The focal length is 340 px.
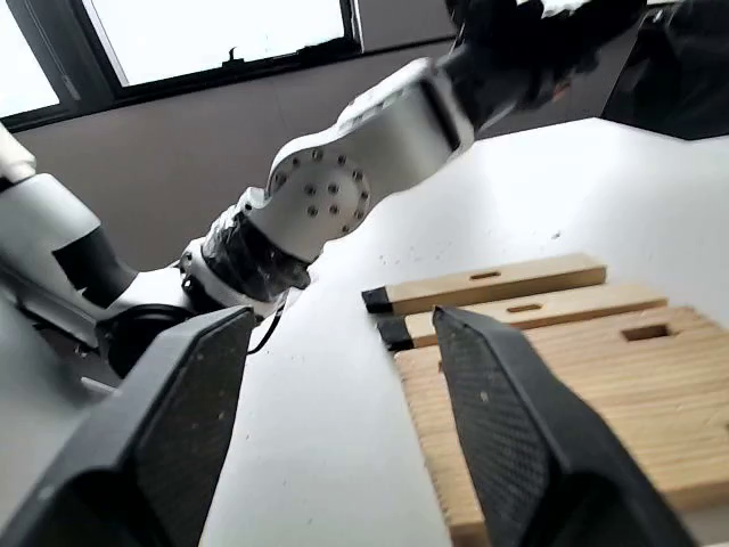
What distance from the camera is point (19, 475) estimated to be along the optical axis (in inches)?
6.89

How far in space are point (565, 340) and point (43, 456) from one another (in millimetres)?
342

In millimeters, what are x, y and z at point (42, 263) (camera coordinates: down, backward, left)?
(-18, -205, 184)

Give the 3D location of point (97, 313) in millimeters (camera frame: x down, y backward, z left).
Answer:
(12, -220, 162)

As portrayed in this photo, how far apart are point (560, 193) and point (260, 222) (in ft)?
1.577

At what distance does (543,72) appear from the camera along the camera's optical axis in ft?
0.633

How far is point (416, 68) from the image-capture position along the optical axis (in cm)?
18.7

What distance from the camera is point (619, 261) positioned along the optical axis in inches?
14.40

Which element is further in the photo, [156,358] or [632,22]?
[632,22]

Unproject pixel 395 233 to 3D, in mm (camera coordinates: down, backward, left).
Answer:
(-90, -505, -63)

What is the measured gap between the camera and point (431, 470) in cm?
20.7

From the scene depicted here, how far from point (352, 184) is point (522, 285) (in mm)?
227

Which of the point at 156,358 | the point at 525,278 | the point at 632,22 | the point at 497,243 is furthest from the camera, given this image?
the point at 497,243

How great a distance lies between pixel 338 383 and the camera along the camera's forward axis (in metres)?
0.307

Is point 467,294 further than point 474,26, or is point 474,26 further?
point 467,294

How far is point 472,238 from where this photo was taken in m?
0.455

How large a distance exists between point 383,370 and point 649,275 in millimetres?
281

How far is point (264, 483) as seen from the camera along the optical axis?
0.816 ft

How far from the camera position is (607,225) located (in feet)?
1.379

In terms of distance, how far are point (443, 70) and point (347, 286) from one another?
0.266 metres

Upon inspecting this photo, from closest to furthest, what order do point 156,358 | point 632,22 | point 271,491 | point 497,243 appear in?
point 156,358
point 632,22
point 271,491
point 497,243
